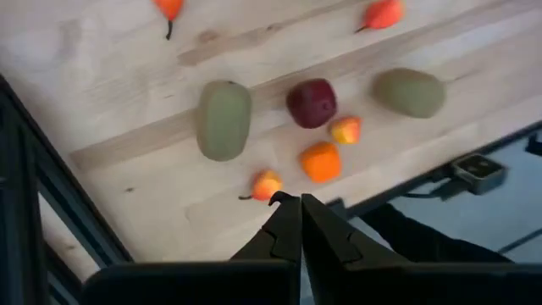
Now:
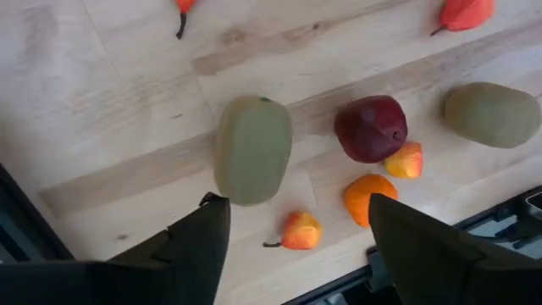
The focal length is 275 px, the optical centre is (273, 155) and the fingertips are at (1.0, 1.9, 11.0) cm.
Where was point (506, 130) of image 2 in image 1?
[417, 104]
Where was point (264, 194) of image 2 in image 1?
[232, 150]
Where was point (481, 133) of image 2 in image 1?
[399, 106]
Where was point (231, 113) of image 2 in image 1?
[206, 93]
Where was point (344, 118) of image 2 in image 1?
[291, 96]
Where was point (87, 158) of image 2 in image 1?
[103, 128]
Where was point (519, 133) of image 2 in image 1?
[428, 107]
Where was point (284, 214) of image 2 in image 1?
[253, 174]
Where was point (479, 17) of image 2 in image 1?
[391, 18]
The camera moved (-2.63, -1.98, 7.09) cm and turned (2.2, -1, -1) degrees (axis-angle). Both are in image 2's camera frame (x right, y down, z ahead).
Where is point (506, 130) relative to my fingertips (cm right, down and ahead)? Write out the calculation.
Same point in image 1: (417, 104)
Lens distortion: small
Without the rotation = (417, 104) rotated by (-2.2, 1, 1) degrees = (423, 117)
Disparity in x = 423 − 506 = -83 px
Pixels from centre = 423 − 273 = 150 px
Depth = (focal length × move right − pixels from centre × move ahead) / disparity = (275 × (-2.63) − 150 × 7.09) / (-83) = (-723.25 − 1063.5) / (-83) = -1786.75 / (-83) = 21.5 cm
Right of the camera ≈ 18.6 cm
Down from the camera ≈ -2.0 cm
Offset = (right, down, depth) − fingertips = (18.6, -2.0, 21.5) − (1.0, 1.9, 11.0) = (17.6, -3.9, 10.5) cm
Is that point where the fingertips would close? no
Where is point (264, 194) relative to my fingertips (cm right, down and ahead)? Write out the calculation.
Same point in image 1: (232, 150)
Lens distortion: small
Without the rotation = (232, 150) rotated by (-2.2, 1, 1) degrees = (237, 160)
Disparity in y = 160 − 194 = -34 px
Pixels from centre = 160 − 155 = 5 px
Depth = (focal length × move down − pixels from centre × move ahead) / disparity = (275 × (-1.98) − 5 × 7.09) / (-34) = (-544.5 − 35.45) / (-34) = -579.95 / (-34) = 17.1 cm
Right of the camera = (x − centre x) × depth / focal length = (264 − 273) × 17.1 / 275 = -0.6 cm
Down from the camera = (y − centre y) × depth / focal length = (194 − 155) × 17.1 / 275 = 2.4 cm
Offset = (right, down, depth) − fingertips = (-0.6, 2.4, 17.1) − (1.0, 1.9, 11.0) = (-1.6, 0.5, 6.1) cm
Is that point where the fingertips would close? no
